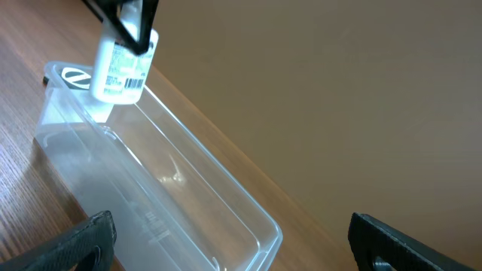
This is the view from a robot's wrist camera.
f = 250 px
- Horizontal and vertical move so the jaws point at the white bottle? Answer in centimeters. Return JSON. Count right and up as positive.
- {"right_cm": -13.4, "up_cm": 2.5}
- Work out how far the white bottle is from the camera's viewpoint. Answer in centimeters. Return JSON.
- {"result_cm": 27.5}
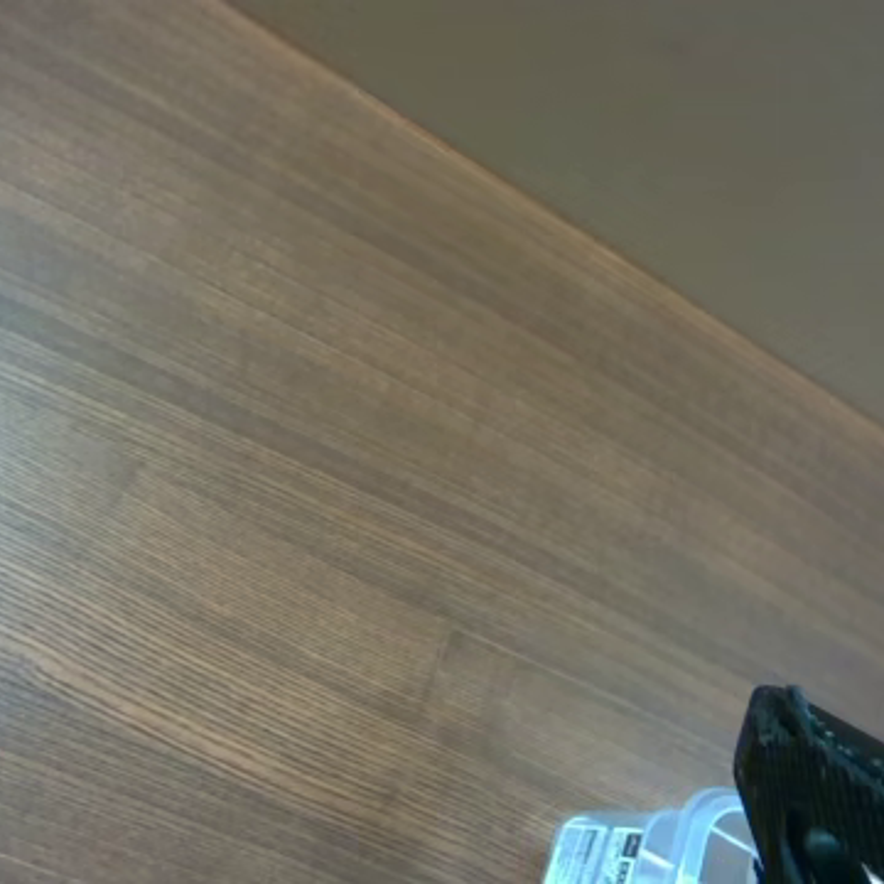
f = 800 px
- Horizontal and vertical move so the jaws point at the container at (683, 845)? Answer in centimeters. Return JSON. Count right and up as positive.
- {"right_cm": 11.4, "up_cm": -17.6}
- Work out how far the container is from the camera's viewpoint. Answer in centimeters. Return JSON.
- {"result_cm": 27.7}
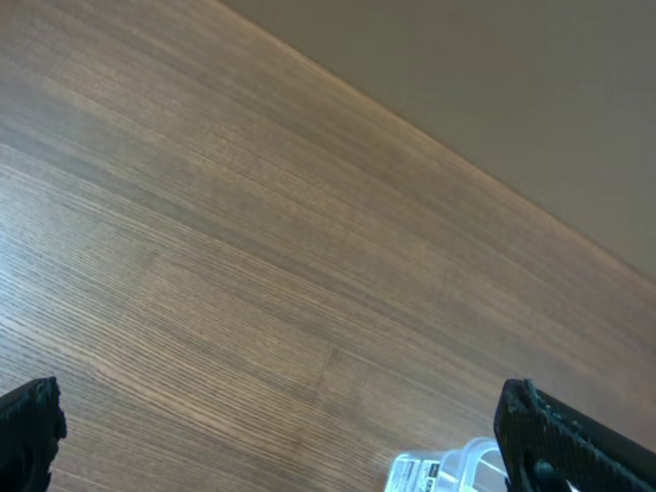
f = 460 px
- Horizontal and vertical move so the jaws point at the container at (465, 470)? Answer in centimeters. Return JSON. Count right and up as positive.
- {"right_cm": 11.3, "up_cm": -17.5}
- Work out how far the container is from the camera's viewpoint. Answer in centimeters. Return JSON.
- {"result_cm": 27.6}
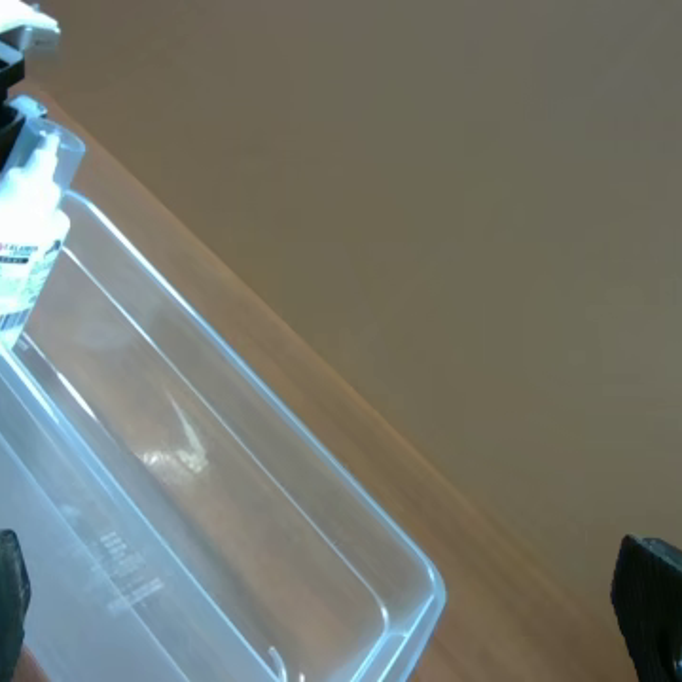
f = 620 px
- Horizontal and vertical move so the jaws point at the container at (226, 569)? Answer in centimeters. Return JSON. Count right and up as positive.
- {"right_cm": -6.4, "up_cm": -19.3}
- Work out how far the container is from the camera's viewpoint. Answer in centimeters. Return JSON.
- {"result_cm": 34.9}
